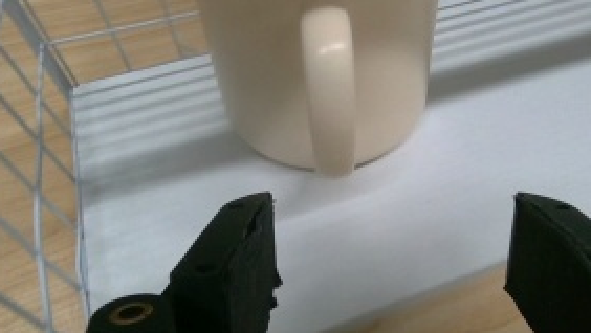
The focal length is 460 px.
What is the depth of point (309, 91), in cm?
11.0
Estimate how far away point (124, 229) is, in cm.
16.7
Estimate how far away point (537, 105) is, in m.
0.20
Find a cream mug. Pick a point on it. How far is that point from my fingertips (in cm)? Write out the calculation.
Where the fingertips would meet: pixel (386, 231), depth ≈ 11.4 cm
Cream mug: pixel (319, 15), depth ≈ 10.7 cm
Ahead = object depth - fingertip depth = 10.7 - 11.4 = -0.7 cm
Right of the fingertips ≈ -1.6 cm
Down from the fingertips ≈ -5.1 cm
Total distance = √(ahead² + right² + down²) = √((-0.7)² + (-1.6)² + (-5.1)²) = 5.4 cm
